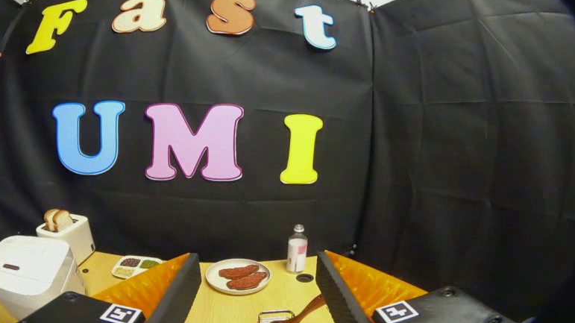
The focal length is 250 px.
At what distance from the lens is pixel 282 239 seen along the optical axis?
3.175 feet

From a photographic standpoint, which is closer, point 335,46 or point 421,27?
point 421,27

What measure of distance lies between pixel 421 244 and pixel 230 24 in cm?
128.1

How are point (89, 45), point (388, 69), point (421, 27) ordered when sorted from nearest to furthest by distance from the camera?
point (89, 45), point (421, 27), point (388, 69)

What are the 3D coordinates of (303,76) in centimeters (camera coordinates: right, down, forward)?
(7.9, -41.5, 97.7)

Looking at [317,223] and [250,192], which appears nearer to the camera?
[250,192]

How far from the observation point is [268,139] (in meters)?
0.926

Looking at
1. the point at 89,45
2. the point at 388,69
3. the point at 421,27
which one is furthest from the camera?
the point at 388,69

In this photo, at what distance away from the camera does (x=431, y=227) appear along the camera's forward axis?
769 millimetres

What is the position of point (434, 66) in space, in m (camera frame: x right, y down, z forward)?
(0.619, -0.421, 0.770)

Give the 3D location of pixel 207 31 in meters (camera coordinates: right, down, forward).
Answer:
(-0.315, -0.609, 0.812)

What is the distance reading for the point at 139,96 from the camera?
2.407 feet

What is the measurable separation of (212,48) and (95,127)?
0.588 meters

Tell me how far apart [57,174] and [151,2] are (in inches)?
36.40

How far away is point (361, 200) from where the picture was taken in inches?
43.66

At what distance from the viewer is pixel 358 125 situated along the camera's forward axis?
1.083 metres

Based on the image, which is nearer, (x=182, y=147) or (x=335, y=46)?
(x=182, y=147)

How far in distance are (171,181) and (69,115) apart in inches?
20.88

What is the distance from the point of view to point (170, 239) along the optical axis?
31.65 inches

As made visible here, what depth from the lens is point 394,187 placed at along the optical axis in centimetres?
97.3

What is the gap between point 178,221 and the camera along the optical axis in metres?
0.814

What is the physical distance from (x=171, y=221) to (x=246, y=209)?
300mm

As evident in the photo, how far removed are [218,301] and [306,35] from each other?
120.7 centimetres
